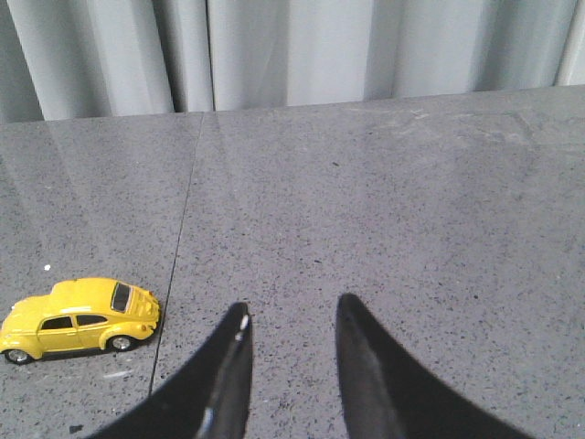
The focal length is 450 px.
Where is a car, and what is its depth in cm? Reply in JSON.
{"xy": [88, 313], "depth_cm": 29.9}
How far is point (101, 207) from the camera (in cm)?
46.5
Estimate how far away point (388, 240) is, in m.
0.41
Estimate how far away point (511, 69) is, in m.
0.70
